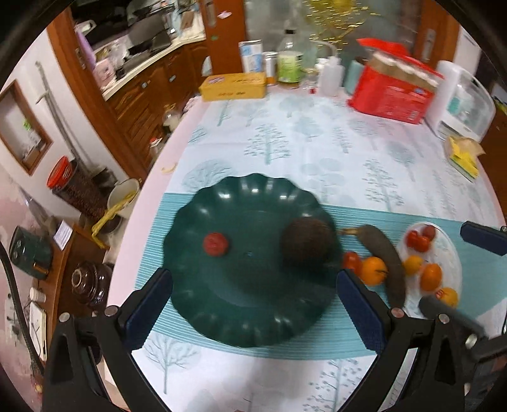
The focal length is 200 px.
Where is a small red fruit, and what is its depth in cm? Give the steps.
Position in the image: (215, 245)
Endpoints: (202, 244), (228, 244)
Size in the image = 228 - 202 = 26 px
Physical size ≈ 3.3 cm
Distance from the camera = focal length × physical size / size in the image = 200 × 3.3 / 26 = 25.4 cm
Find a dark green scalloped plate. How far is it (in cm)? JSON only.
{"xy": [241, 298], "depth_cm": 22.9}
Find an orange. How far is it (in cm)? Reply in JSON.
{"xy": [374, 272], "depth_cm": 20.4}
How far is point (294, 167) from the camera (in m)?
0.33
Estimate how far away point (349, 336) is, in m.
0.20
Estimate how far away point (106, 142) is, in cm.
82.7
